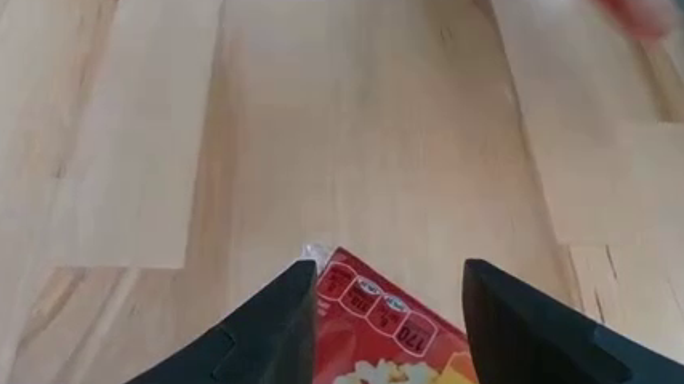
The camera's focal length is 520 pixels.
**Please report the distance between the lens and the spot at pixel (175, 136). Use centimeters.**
The spot at pixel (175, 136) appears at a camera distance of 20.0 cm.

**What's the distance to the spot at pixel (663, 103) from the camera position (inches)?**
Along the camera's viewing axis, the spot at pixel (663, 103) is 9.7 in out.

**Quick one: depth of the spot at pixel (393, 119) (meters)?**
Seen from the camera, the spot at pixel (393, 119) lies at a depth of 0.219 m.

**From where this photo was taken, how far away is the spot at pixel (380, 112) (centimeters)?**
The z-distance from the camera to the spot at pixel (380, 112) is 22.0 cm.

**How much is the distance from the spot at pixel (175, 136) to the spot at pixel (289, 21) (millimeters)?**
The actual distance between the spot at pixel (175, 136) and the spot at pixel (289, 21) is close to 82 mm.

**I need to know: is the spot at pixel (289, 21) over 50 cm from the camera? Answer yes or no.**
No.

